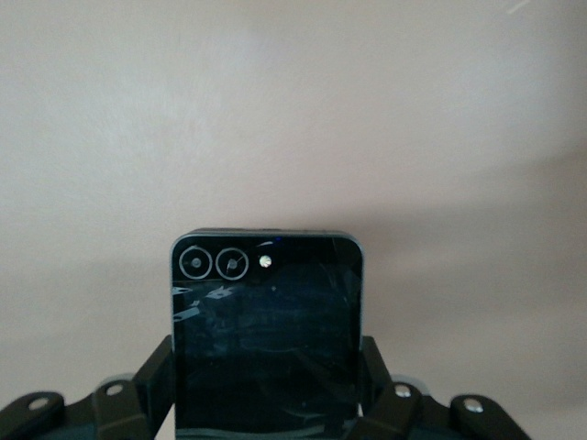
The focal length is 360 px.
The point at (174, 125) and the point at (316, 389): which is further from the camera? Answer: The point at (174, 125)
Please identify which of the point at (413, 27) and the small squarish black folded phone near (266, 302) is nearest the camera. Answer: The small squarish black folded phone near (266, 302)
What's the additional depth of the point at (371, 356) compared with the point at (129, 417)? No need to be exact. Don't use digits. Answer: Four centimetres
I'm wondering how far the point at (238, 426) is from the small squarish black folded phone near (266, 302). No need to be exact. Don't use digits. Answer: Five centimetres
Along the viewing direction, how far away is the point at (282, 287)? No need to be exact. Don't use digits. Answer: Fourteen centimetres
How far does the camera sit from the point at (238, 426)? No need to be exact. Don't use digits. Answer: Fourteen centimetres
